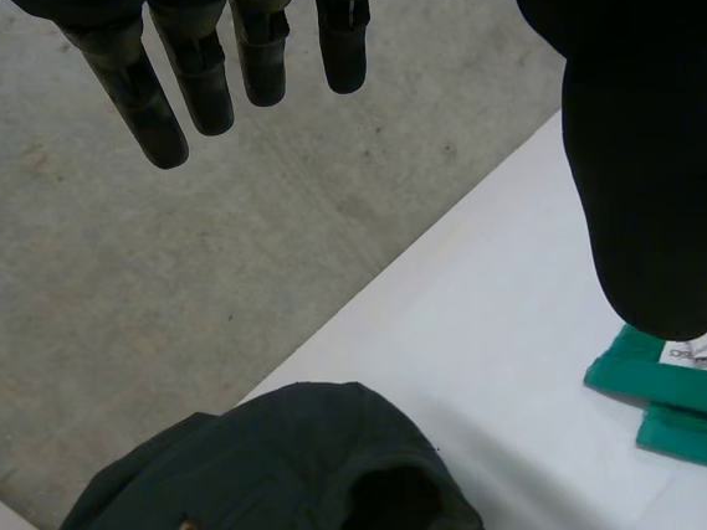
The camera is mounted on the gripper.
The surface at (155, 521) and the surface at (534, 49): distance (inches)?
33 in.
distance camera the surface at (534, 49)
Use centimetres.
81 cm.
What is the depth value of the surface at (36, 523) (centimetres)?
63 cm.
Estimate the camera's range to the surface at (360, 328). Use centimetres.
61 cm.
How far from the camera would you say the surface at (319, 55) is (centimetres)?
70 cm.
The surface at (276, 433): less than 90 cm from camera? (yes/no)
Yes.
